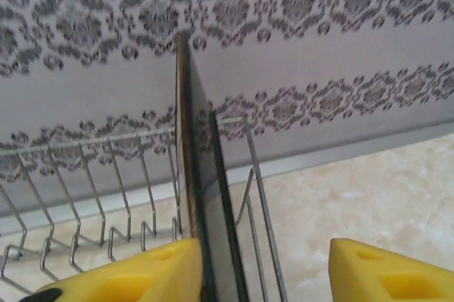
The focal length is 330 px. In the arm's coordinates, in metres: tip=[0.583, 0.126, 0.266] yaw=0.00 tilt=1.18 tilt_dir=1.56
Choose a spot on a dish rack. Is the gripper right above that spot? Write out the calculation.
Dish rack: pixel (17, 251)
Where the gripper would land: below the image
Error right in the image ≈ -0.251 m
Error up in the image ≈ 0.096 m
Image right, in the arm's axes = (cos(yaw), sin(yaw)) = (cos(0.00), sin(0.00)) = (1.000, 0.000)
Image up, in the arm's axes = (-sin(yaw), cos(yaw)) = (0.000, 1.000)
Move = error right * image right + error up * image up = -0.251 * (1.000, 0.000) + 0.096 * (0.000, 1.000) = (-0.251, 0.096) m
Target = tip + move = (0.583, 0.126) + (-0.251, 0.096) = (0.332, 0.222) m
Length of the move = sqrt((-0.251)^2 + 0.096^2) = 0.269 m
Lined up (within 0.02 m)? 0.269 >= 0.02, so no
